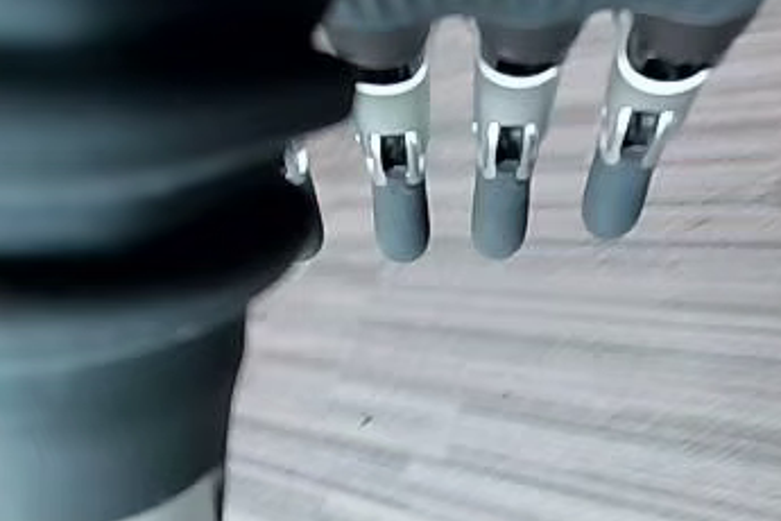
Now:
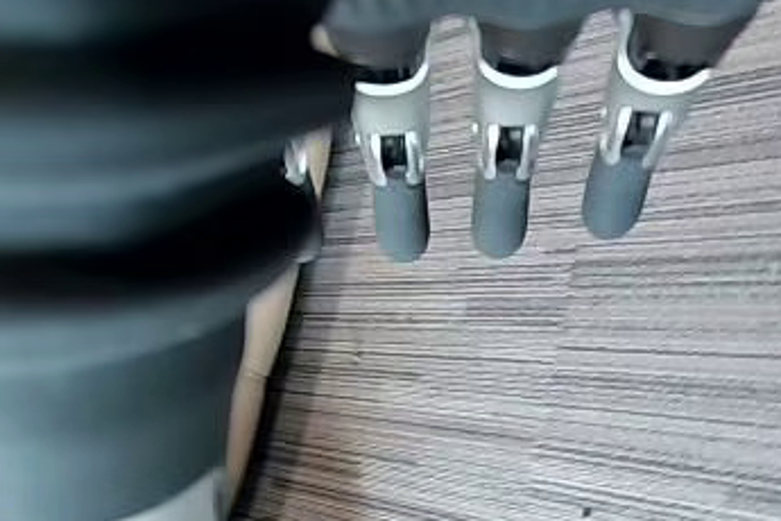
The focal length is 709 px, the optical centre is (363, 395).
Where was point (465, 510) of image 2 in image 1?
[253, 417]
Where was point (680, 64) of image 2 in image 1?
on the gripper
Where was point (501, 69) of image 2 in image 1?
on the gripper
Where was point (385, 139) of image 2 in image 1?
on the gripper
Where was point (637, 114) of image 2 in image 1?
on the gripper
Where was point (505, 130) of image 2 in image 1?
on the gripper
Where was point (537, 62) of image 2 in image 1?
on the gripper
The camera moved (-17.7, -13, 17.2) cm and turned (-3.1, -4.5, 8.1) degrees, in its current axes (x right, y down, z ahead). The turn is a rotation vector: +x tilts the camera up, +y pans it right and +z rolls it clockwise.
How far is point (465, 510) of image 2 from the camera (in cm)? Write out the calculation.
Match in image 1: (253, 417)
Lens distortion: small
Without the rotation = (253, 417) rotated by (3.1, 4.5, -8.1) degrees = (311, 390)
Shift in x = 311 - 465 = -154 px
Pixels from centre = 311 - 363 = -52 px
Depth = (focal length * move right - pixels from centre * move ahead) / shift = (709 * (-17.7) - (-52) * 17.2) / (-154) = (-12549.3 - (-894.4)) / (-154) = -11654.9 / (-154) = 75.7 cm
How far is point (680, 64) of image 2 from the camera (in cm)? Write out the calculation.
Match in image 1: it moves with the camera, so can't triangulate
Depth: about 11.8 cm
